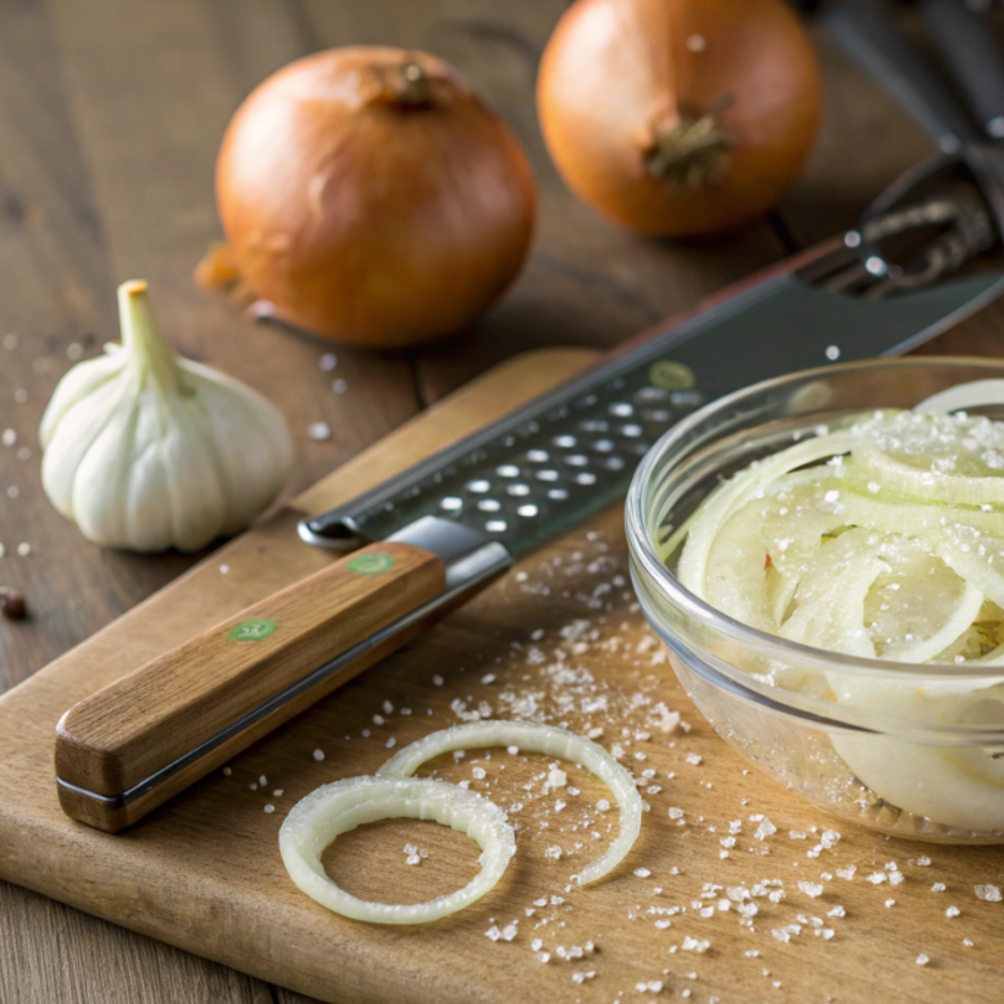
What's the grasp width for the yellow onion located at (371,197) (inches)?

Around 3.2 in

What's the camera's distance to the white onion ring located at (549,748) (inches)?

Around 18.1 in

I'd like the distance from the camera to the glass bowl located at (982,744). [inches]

Around 16.1 in

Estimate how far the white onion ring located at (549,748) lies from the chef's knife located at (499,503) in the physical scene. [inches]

Around 3.3 in

